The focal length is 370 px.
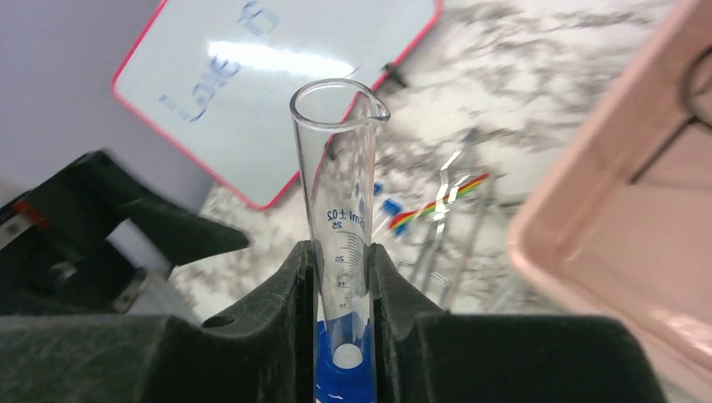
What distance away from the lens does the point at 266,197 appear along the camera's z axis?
0.59 meters

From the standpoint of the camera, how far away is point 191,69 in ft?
1.73

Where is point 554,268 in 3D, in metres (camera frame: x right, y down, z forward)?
(0.196, 0.064, 0.361)

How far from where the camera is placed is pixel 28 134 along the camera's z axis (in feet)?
1.76

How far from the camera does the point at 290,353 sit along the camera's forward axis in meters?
0.09

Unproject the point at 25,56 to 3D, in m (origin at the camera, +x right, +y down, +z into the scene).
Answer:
(-0.465, -0.206, 0.504)

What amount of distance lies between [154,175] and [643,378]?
30.62 inches

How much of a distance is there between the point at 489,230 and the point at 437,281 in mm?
86

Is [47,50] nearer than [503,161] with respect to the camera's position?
No

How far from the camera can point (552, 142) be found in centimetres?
40.9

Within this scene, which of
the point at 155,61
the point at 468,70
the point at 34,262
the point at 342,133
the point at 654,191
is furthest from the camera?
the point at 155,61

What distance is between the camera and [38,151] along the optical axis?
55.2 cm

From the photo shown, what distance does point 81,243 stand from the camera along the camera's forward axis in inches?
9.11

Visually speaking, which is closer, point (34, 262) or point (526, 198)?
point (34, 262)

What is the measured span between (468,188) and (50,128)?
0.62m

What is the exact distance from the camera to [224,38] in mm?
515

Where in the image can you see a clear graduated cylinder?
[342, 201]

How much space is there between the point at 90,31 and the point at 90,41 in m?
0.01
